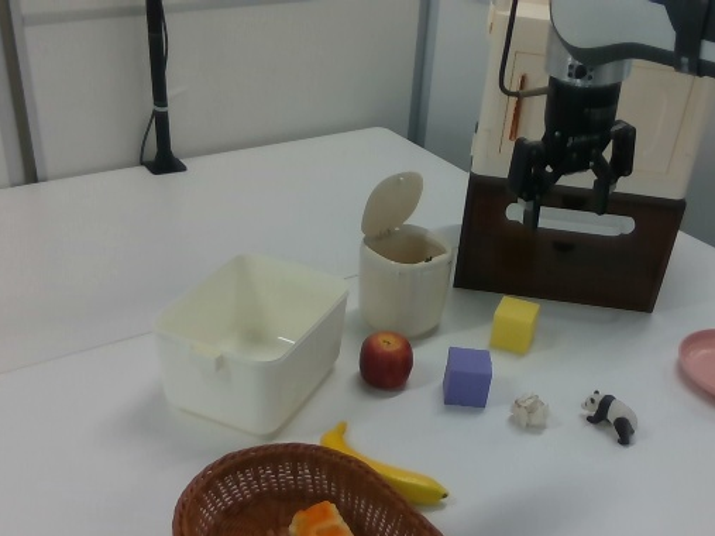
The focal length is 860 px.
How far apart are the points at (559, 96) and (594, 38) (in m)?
0.172
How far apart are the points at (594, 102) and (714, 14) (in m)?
0.237
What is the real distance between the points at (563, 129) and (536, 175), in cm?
6.8
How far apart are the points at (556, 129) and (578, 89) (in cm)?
4.5
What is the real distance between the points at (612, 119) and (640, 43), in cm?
21.1
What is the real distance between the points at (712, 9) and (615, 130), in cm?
30.9
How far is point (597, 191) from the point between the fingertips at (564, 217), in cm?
4.9
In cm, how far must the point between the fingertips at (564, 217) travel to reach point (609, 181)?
6.4
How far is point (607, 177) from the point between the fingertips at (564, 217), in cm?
6.5
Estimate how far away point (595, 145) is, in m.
0.928
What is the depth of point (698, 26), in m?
0.649
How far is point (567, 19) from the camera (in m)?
0.719
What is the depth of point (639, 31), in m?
0.684
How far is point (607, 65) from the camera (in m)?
0.846
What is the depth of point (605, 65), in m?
0.845
